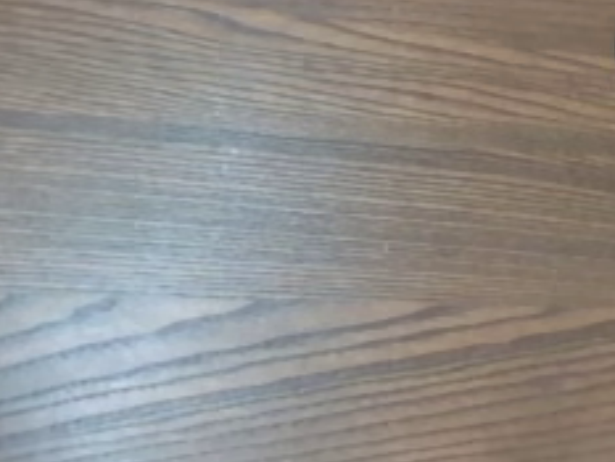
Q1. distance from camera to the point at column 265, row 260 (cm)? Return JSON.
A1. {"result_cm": 44.7}

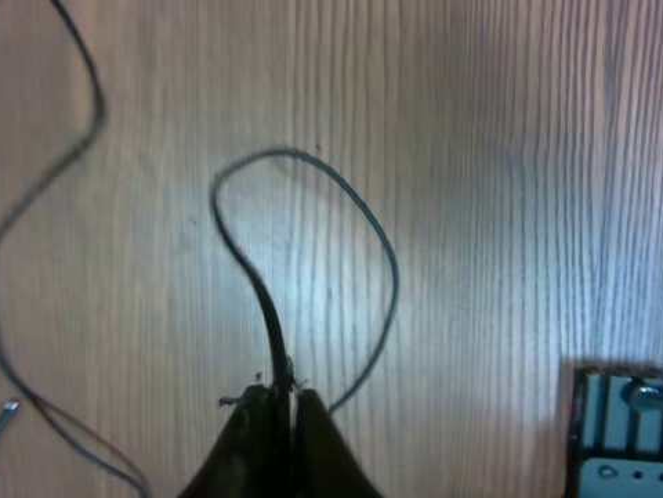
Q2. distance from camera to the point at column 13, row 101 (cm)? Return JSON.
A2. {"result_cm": 32.5}

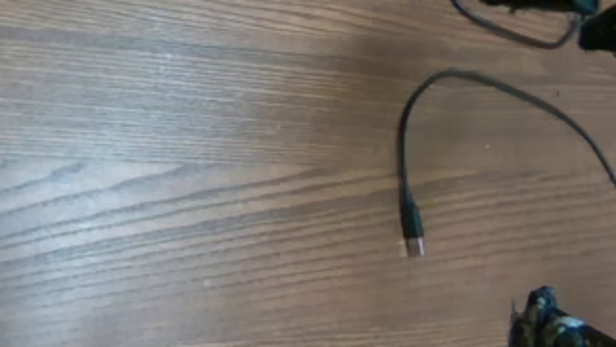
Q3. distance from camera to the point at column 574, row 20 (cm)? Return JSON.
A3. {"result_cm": 63.4}

